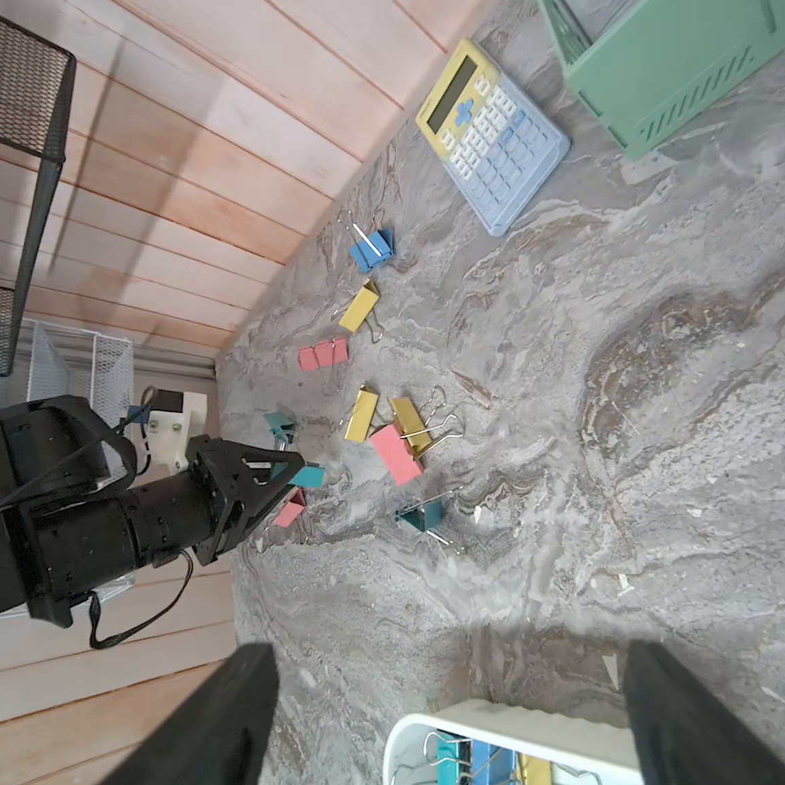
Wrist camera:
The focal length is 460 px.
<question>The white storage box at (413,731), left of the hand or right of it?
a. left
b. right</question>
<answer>a</answer>
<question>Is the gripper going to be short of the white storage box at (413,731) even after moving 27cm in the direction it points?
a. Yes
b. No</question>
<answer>b</answer>
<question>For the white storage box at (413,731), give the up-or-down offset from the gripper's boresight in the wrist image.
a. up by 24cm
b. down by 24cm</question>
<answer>b</answer>
